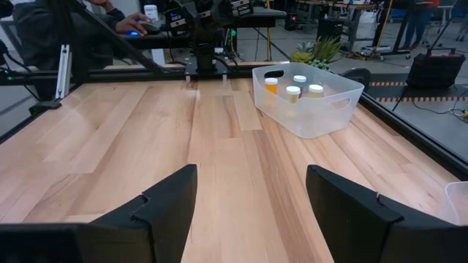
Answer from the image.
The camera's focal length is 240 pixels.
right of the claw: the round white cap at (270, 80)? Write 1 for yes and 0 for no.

1

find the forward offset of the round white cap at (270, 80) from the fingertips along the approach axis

Approximately 41.0 centimetres.

